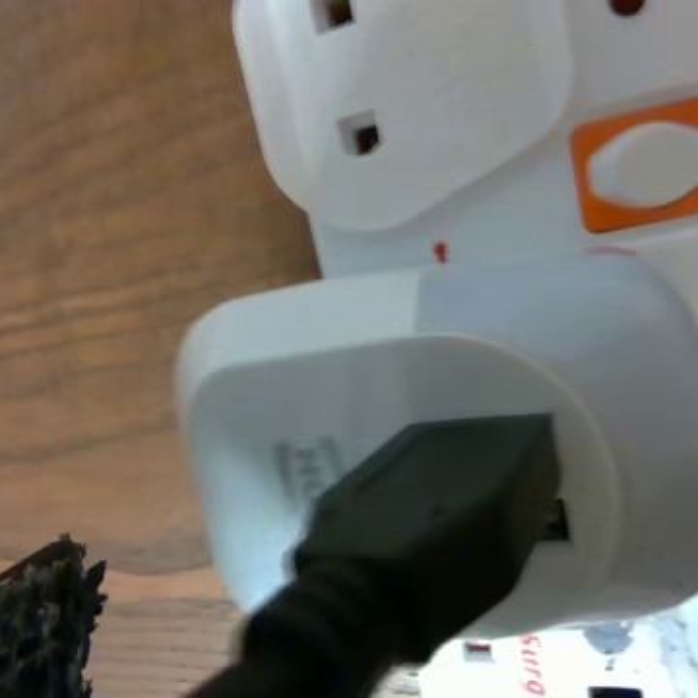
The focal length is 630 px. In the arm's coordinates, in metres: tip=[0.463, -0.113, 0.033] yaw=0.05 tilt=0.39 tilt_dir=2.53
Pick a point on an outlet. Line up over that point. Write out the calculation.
Outlet: at (412, 88)
Going straight down, the gripper lands at: (443, 473)
Offset right in the image ≈ 0.001 m
Offset up in the image ≈ 0.072 m
Image right, in the arm's axes = (cos(yaw), sin(yaw)) = (cos(0.05), sin(0.05)) = (0.999, 0.050)
Image up, in the arm's axes = (-sin(yaw), cos(yaw)) = (-0.050, 0.999)
Move = offset right * image right + offset up * image up = 0.001 * (0.999, 0.050) + 0.072 * (-0.050, 0.999) = (-0.003, 0.072) m
New position = tip + move = (0.463, -0.113) + (-0.003, 0.072) = (0.460, -0.041) m
Length of the move = sqrt((-0.003)^2 + 0.072^2) = 0.072 m
Lined up before the move (within 0.02 m)? 0.072 >= 0.02, so no
